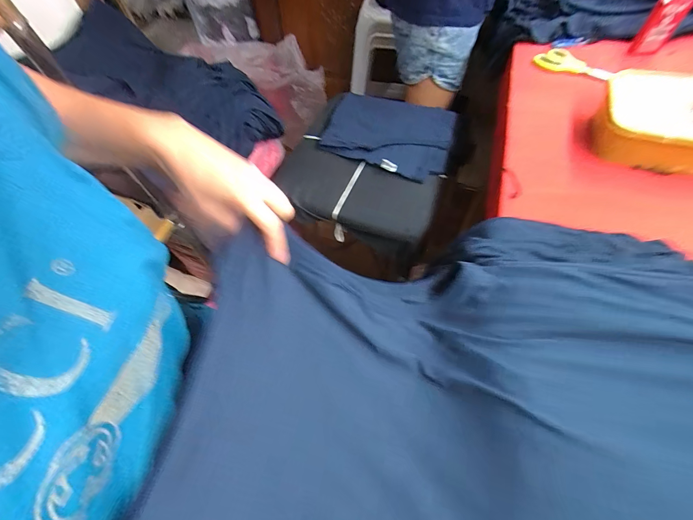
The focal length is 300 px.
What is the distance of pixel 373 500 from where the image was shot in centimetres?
27.1

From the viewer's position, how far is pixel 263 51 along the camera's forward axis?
1.559m

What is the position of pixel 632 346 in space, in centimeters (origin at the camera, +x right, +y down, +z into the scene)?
(28.5, 8.6, 30.1)

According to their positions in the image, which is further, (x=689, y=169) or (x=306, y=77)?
(x=306, y=77)

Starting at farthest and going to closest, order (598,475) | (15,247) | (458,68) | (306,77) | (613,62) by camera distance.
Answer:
1. (306,77)
2. (458,68)
3. (613,62)
4. (598,475)
5. (15,247)

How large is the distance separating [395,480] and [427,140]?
2.491ft

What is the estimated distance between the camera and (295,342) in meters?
0.299

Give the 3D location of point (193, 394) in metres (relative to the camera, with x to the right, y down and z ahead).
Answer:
(-0.129, 0.112, 0.253)

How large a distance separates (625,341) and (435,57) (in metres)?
0.896

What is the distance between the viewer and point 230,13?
154.2 cm

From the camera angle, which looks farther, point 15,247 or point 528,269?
point 528,269

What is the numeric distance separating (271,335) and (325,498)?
0.149 m

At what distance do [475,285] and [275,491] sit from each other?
0.944 feet

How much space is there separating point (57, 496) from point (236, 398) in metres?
0.126

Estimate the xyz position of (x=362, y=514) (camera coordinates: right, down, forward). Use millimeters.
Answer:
(14, 223, 264)

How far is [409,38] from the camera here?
90.0 cm

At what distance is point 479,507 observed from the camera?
0.262 m

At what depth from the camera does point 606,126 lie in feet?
1.571

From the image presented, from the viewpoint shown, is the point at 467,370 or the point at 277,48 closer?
the point at 467,370

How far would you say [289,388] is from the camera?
0.290m

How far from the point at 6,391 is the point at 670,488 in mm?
458

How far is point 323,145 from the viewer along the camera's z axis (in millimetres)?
807

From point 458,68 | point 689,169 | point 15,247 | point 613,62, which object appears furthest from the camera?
point 458,68
